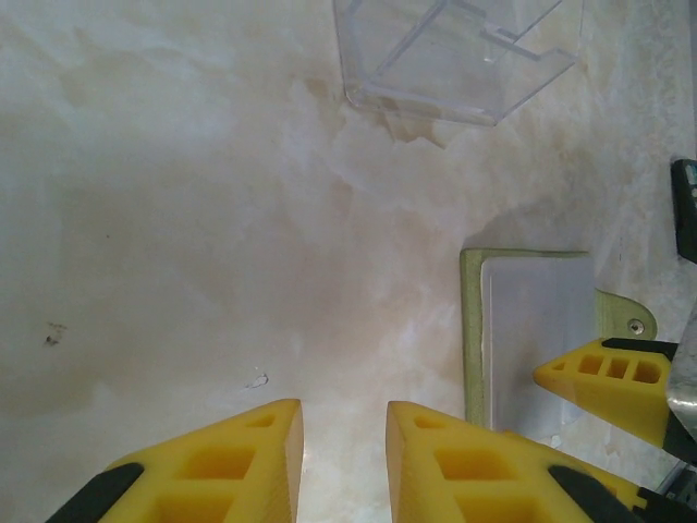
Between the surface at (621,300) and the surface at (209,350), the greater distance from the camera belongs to the surface at (621,300).
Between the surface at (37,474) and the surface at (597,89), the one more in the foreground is the surface at (37,474).
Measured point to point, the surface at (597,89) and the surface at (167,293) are 36.4 cm apart.
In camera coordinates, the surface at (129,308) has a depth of 10.9 cm.
